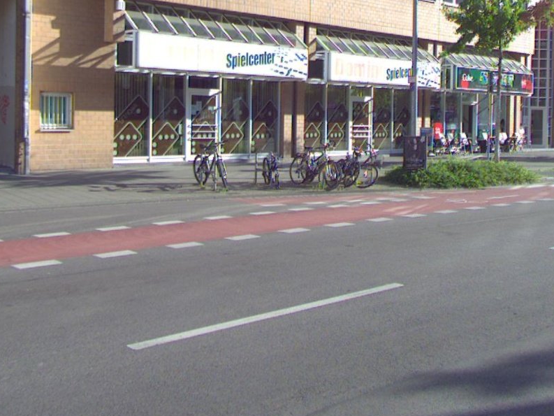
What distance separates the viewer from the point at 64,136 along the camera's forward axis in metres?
18.5

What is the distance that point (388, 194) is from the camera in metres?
15.6

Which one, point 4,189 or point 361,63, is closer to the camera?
point 4,189

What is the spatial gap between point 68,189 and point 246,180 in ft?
15.4

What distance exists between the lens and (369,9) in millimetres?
25510

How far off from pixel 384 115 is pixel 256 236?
19.7 meters

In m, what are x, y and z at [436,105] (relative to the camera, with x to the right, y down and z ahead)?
(6.84, -4.27, 30.04)

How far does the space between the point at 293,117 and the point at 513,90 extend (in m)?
13.3

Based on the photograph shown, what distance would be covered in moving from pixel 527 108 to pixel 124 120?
967 inches

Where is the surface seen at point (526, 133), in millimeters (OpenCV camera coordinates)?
(13156, -3816, 37186)

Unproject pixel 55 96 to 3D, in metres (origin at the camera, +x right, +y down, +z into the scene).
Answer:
(-6.08, -2.92, 18.52)

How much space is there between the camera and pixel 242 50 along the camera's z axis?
20917mm

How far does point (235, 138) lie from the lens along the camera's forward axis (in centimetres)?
2290

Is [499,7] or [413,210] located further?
[499,7]

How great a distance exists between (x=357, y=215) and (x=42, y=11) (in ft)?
35.7

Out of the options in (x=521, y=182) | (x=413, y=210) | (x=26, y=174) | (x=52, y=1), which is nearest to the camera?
(x=413, y=210)

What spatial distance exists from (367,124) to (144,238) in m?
19.2

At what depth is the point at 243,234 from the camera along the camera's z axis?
31.5 feet

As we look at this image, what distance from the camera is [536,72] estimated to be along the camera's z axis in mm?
38909

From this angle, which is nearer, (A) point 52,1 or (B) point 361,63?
(A) point 52,1

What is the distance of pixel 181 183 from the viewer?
1641cm

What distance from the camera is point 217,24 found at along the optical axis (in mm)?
20874

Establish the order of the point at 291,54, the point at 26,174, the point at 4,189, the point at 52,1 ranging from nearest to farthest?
the point at 4,189 < the point at 26,174 < the point at 52,1 < the point at 291,54
